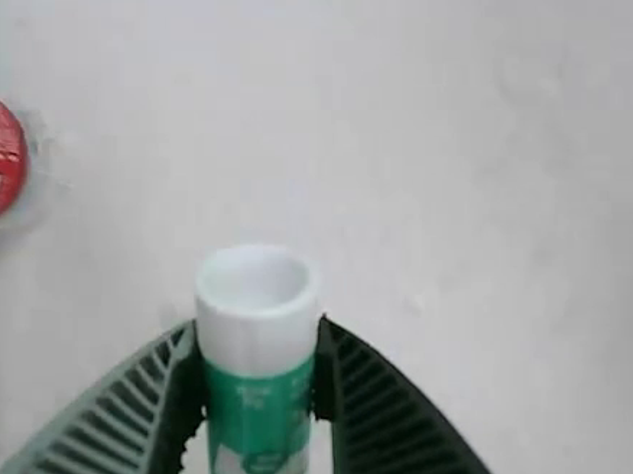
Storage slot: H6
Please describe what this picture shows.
A gripper with dark, ridged fingers holds a white and green cylindrical object above a pale surface, with part of a round red item visible at the left edge.
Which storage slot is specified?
The specified storage slot is H6.
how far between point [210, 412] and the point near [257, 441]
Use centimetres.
1.0 cm
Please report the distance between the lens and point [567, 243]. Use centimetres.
27.6 cm
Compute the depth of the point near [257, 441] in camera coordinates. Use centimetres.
12.0 cm
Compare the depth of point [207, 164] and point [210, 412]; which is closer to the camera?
point [210, 412]
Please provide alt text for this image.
A white and green cylinder is held between two ridged gripper fingers over a light grey surface.
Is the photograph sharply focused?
No, the photograph appears rather soft and blurry.
